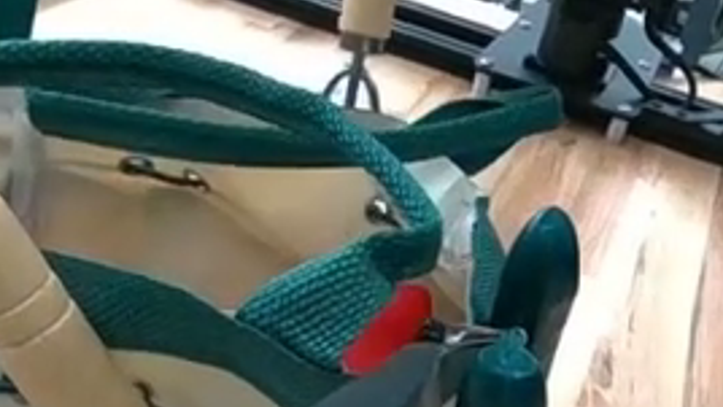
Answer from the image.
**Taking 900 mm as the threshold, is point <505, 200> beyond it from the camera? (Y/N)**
N

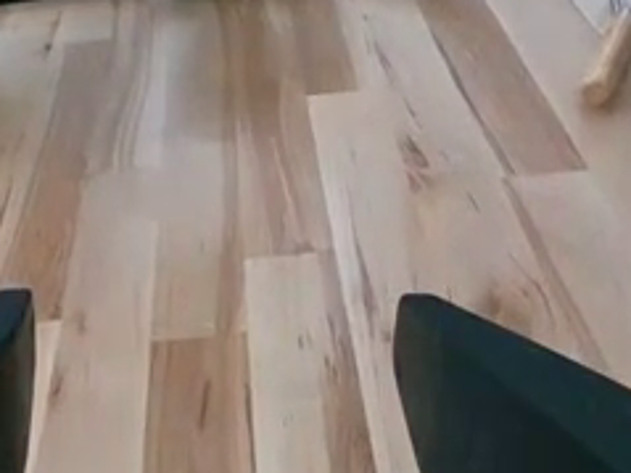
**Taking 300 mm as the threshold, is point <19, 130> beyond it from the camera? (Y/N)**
Y

